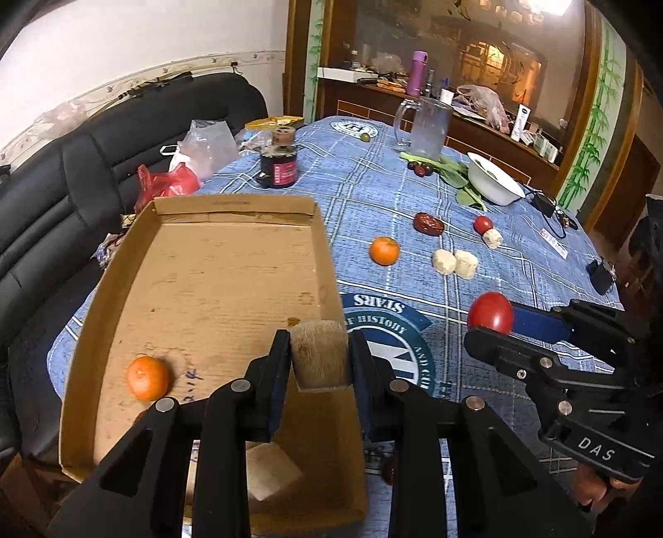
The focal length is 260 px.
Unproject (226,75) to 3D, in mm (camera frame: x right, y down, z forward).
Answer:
(-465, -978, 933)

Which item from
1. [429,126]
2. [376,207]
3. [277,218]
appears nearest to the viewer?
[277,218]

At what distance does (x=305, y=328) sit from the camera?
10.9 centimetres

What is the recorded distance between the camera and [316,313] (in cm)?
22.3

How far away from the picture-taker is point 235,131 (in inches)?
40.44

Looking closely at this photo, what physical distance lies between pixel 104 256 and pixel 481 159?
111.2 cm

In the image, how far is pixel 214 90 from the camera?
90.3 cm

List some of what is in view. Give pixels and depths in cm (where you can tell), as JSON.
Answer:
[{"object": "cabinet", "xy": [472, 134], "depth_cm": 77.2}, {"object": "red date", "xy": [429, 223], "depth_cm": 31.0}, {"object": "cardboard tray", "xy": [232, 265], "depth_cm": 24.7}, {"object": "black sofa", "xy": [83, 165]}, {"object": "dark jar", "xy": [278, 159], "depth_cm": 33.4}, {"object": "glass mug", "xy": [427, 128]}]

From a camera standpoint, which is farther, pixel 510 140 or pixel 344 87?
pixel 344 87

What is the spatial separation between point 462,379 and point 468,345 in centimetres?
11.1

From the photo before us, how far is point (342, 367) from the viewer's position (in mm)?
102

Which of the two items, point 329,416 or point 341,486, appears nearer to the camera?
point 341,486

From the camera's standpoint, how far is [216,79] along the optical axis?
900 mm

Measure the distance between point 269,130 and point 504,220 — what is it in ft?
3.091

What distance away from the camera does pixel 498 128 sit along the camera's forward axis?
2.320 ft

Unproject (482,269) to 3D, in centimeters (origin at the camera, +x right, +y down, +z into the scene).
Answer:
(21.6, -0.3, 28.7)

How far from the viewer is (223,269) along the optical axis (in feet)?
0.791

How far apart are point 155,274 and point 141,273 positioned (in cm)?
1.8
